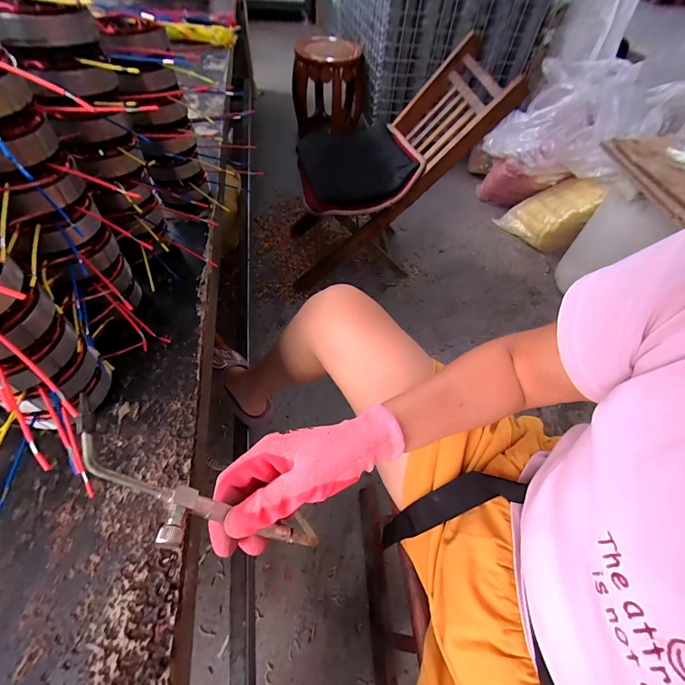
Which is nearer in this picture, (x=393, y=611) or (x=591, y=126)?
(x=393, y=611)

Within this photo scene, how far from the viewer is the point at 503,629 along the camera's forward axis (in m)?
0.28

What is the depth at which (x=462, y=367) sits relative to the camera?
0.35 meters

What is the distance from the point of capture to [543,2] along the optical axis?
115.0cm

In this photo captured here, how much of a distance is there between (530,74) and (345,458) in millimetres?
1678

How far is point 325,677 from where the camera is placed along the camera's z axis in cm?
66.6

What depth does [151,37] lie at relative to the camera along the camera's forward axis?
0.41 metres

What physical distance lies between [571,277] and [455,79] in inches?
29.73

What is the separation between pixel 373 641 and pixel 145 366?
0.72 m

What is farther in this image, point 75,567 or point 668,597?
point 75,567

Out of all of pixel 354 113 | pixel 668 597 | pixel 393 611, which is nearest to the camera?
pixel 668 597

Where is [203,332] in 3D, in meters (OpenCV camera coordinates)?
(-0.183, -0.013, 0.443)

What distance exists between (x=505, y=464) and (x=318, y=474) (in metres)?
0.24

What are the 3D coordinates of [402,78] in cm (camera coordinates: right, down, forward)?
(24.1, -106.9, 136.3)

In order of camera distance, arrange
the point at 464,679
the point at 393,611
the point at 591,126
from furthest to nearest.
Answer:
1. the point at 591,126
2. the point at 393,611
3. the point at 464,679

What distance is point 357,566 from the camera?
0.76 m

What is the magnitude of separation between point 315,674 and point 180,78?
1.45 metres

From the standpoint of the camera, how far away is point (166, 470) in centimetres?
33.9

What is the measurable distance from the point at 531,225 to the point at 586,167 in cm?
24.2

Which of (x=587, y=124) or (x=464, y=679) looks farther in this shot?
(x=587, y=124)

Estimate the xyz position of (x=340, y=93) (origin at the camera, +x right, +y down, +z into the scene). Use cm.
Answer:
(-0.8, -118.9, 160.9)

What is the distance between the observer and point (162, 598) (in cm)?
28.3

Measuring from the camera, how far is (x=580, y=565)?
194 millimetres
